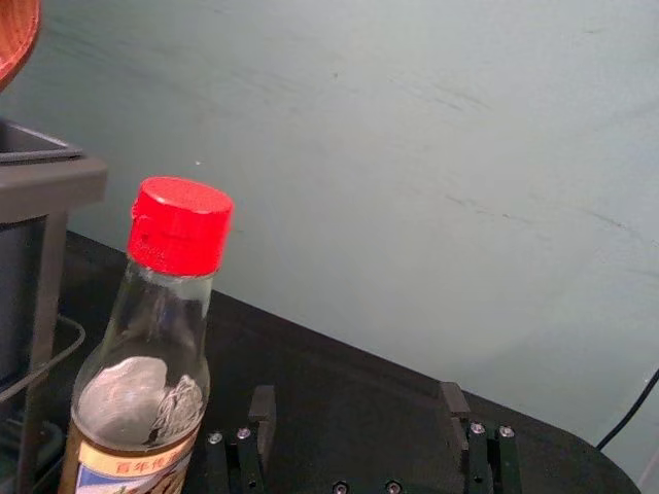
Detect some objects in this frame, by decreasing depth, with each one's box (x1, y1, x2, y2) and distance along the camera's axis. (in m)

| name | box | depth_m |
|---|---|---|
| glass bottle with red cap | [59, 177, 233, 494] | 0.135 |
| gray plastic container | [0, 119, 106, 493] | 0.122 |

